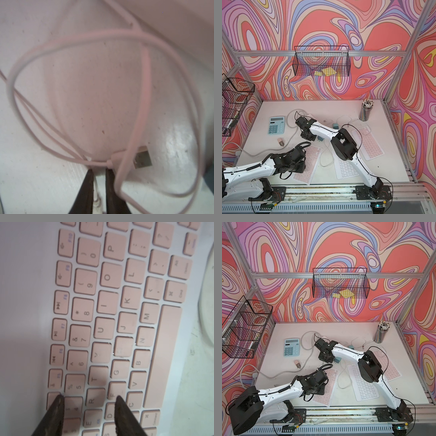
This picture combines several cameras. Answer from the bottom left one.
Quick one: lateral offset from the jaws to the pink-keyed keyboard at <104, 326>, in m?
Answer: Right by 0.012 meters.
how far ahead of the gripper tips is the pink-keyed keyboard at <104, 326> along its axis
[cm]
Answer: 2.0 centimeters.
